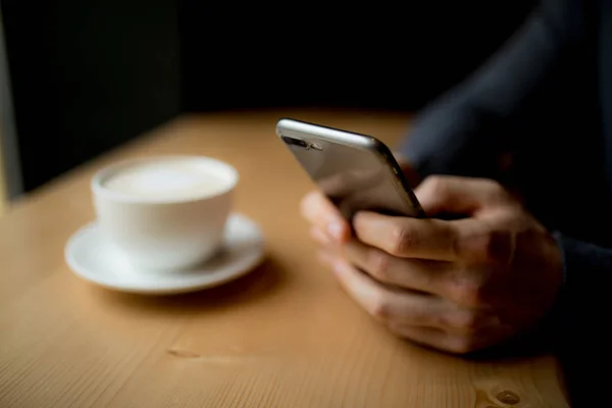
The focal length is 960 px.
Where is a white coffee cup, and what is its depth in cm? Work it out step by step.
Pixel: (164, 209)
Opposite edges: (97, 214), (231, 203)
Size in pixels = √((231 - 97)² + (214 - 203)²) = 134 px
Real size ≈ 9.6 cm
Distance from the camera = focal length · real size / size in pixels = 960 · 9.6 / 134 = 68.8 cm
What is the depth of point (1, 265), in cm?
72.8
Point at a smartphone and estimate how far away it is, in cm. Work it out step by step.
Pixel: (350, 169)
Opposite edges: (276, 123), (423, 215)
Size in pixels = √((423 - 276)² + (215 - 123)²) = 173 px
Real size ≈ 11.0 cm
Distance from the camera = focal length · real size / size in pixels = 960 · 11.0 / 173 = 61.0 cm
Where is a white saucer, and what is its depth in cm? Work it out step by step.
Pixel: (200, 277)
Opposite edges: (69, 265), (261, 257)
Size in pixels = √((261 - 69)² + (265 - 257)²) = 192 px
Real size ≈ 14.1 cm
Distance from the camera = focal length · real size / size in pixels = 960 · 14.1 / 192 = 70.5 cm
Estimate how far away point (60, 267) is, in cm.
72.9
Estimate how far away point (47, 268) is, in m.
0.727
